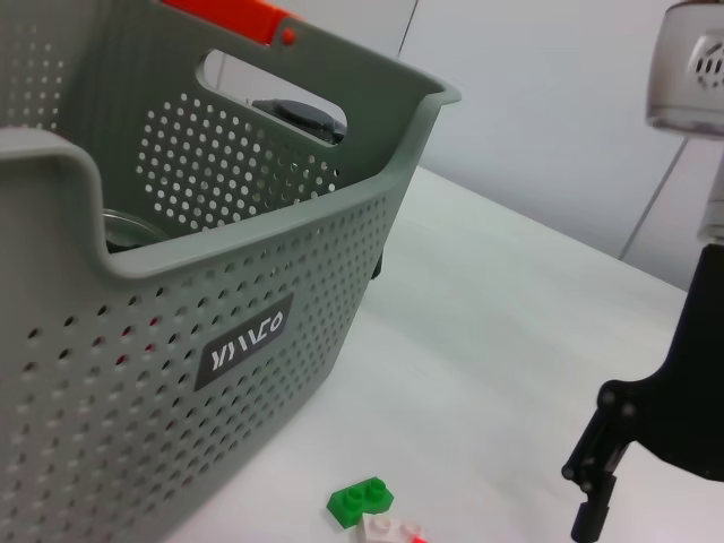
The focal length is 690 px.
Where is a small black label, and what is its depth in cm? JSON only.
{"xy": [230, 350], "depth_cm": 25.2}
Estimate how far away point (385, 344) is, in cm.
49.6
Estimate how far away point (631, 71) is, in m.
0.851
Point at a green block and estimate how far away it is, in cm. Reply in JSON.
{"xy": [368, 497], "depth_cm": 34.4}
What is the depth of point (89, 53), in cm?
44.6
